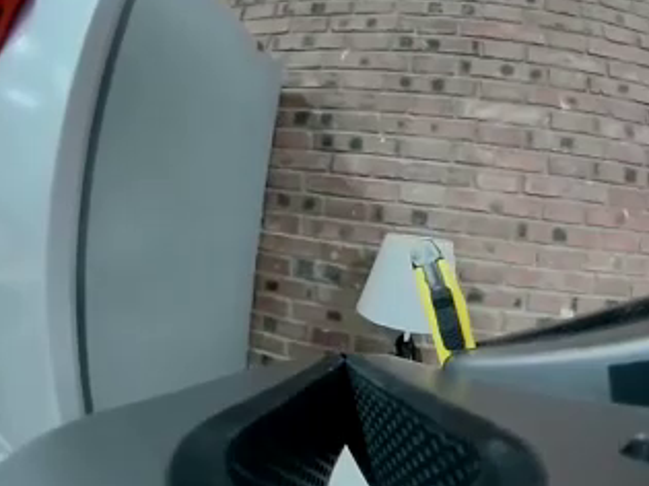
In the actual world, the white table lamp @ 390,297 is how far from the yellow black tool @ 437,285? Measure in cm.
47.8 centimetres

